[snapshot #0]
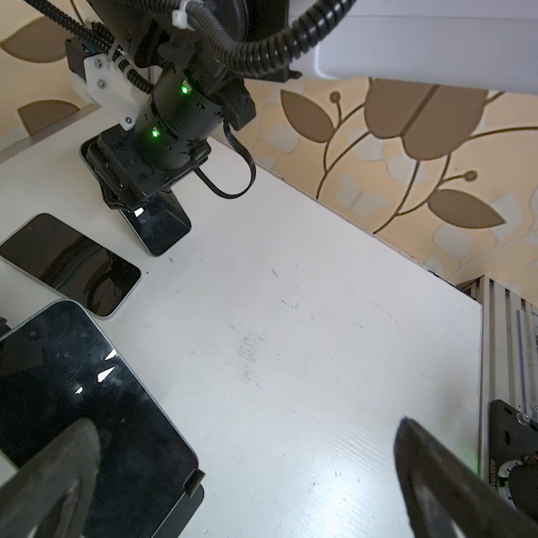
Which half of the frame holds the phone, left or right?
left
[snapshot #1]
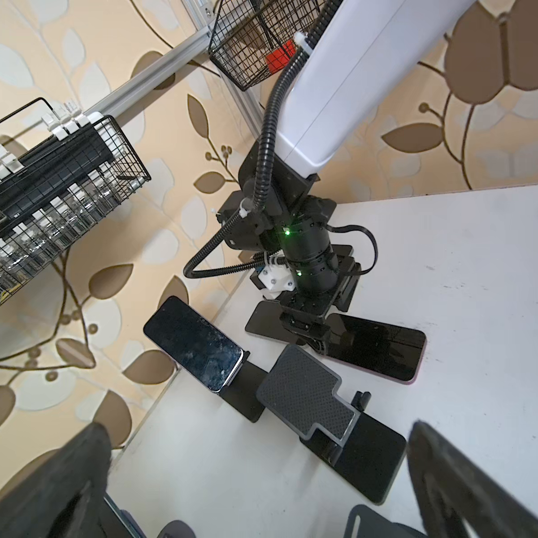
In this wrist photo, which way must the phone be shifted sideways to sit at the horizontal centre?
right
